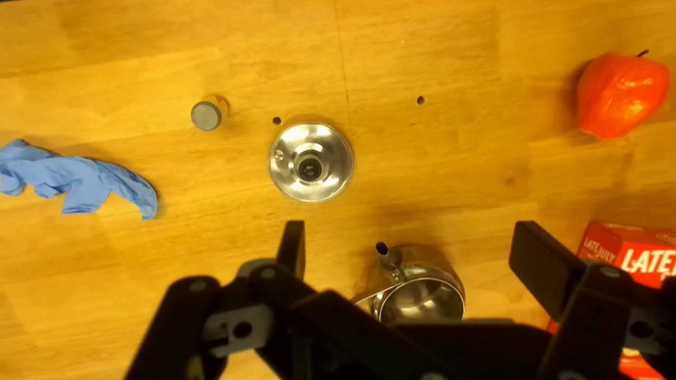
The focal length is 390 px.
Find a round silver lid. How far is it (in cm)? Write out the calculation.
Location: (310, 152)
Edges: (269, 162), (353, 162)
Size in the image = 353 - 269 = 84 px
True size ≈ 9.3 cm
Depth = focal length · true size / size in the image = 390 · 9.3 / 84 = 43.2 cm
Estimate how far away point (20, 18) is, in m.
0.379
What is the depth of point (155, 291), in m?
0.492
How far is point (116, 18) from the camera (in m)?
0.381
